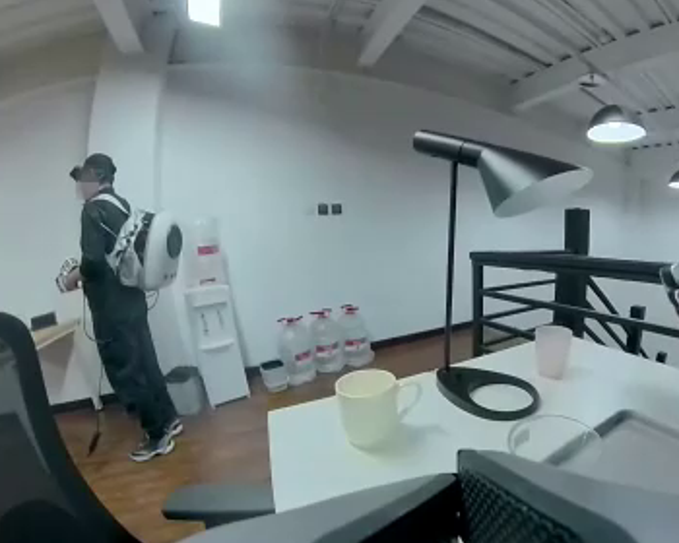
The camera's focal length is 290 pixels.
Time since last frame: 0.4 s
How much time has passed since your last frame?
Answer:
It has been 0.4 s since my last frame.
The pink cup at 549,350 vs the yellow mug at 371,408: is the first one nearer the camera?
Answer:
No.
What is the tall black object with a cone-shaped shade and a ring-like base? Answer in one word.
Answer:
Lamp
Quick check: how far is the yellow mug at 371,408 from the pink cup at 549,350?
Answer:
1.2 ft.
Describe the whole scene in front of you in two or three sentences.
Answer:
I see a white-walled room with a wooden floor, where a white table holds a lamp, a couple of cups, a clear round dish and a grey tray. On the left, a person in dark clothes and a cap stands with a bulky white pack on their back, near a water dispenser and some large bottles. A dark railing runs along the right side, and office chairs are in the foreground.
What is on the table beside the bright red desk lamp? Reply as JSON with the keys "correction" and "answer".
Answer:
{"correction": "The desk lamp is black, not red.", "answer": "Cups, a clear round dish and a grey tray are on the table near it."}
